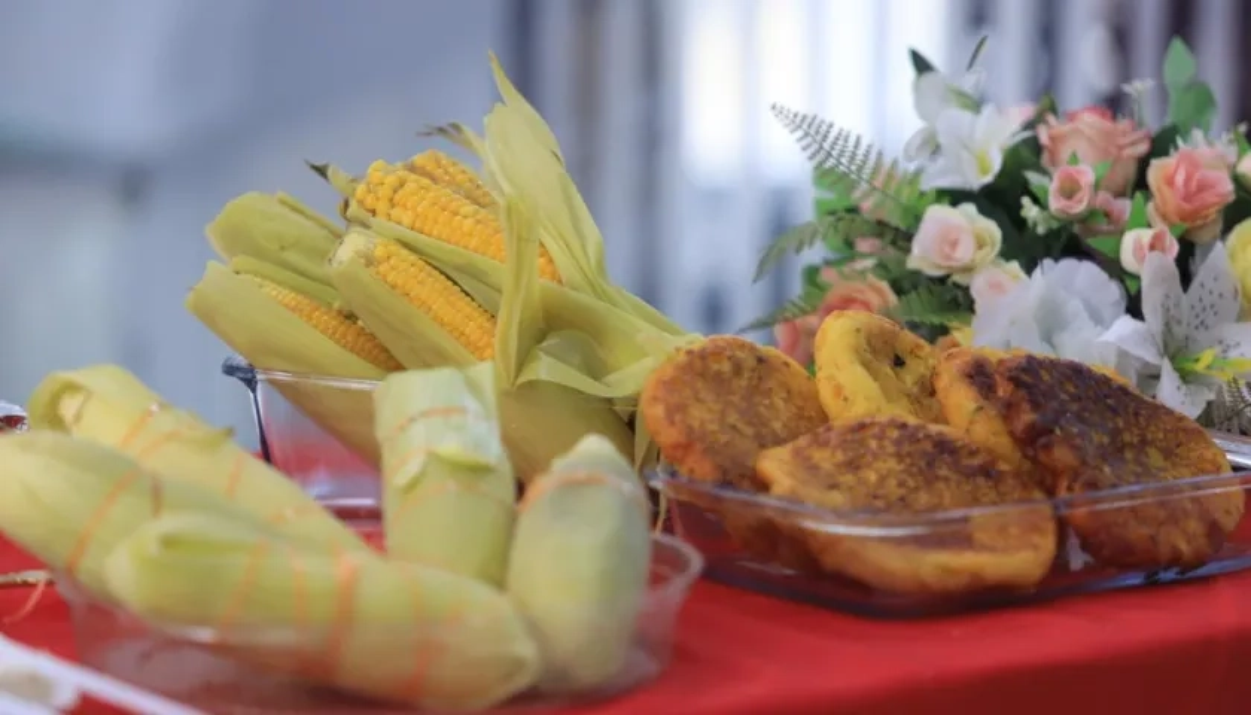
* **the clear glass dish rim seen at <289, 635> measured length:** 20.4 cm
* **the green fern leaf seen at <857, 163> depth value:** 123.4 cm
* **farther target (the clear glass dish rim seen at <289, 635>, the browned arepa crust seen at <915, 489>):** the browned arepa crust
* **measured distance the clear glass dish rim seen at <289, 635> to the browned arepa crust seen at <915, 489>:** 26.3 cm
